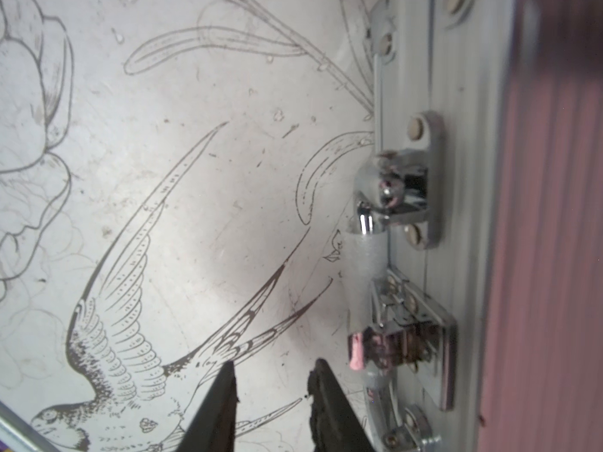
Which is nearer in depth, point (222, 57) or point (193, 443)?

point (193, 443)

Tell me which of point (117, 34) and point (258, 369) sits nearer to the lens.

point (117, 34)

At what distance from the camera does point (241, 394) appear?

14.5 cm

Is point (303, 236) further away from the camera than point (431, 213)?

yes

